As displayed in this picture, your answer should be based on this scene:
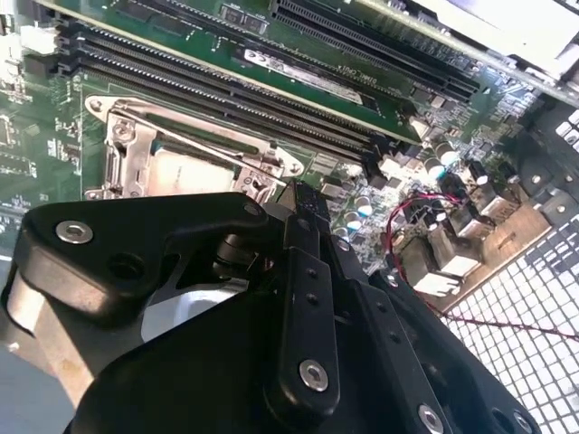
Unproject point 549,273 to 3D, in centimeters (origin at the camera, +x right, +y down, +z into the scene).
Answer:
(12.1, 2.6, 16.4)

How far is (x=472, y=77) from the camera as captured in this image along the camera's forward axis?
152mm

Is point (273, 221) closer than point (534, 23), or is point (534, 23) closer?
point (534, 23)

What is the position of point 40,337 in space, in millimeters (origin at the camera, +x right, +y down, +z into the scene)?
(-49, 24, 69)

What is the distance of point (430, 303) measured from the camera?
227 millimetres

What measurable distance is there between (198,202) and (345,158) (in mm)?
94

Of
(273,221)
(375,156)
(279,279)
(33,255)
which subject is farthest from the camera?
(375,156)

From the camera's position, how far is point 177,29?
0.120 meters

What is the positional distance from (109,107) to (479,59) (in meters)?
0.144

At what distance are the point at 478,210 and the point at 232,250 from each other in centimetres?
14.9

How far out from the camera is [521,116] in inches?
6.53

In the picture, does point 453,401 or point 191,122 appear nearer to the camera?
point 453,401

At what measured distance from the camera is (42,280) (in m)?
0.066

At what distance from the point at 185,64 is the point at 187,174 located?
51mm

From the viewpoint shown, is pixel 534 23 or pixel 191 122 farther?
pixel 191 122

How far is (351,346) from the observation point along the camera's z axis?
0.082 meters

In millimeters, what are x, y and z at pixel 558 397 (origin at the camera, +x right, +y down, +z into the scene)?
(113, 76, 149)

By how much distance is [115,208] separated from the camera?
0.267ft

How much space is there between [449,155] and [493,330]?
0.094m

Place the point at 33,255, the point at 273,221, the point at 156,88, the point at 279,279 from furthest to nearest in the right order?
the point at 156,88
the point at 273,221
the point at 279,279
the point at 33,255

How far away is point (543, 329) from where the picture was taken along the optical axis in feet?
0.514

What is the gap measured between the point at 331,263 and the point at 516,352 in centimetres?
12.3

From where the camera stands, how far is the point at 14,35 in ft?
0.446
